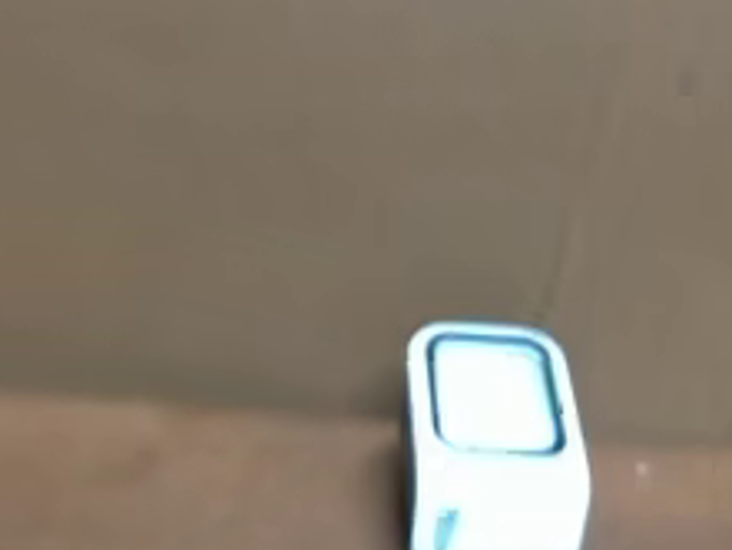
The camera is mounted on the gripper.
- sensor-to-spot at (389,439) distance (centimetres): 66
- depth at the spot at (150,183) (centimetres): 63
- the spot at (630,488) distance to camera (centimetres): 64
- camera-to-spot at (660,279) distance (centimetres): 66
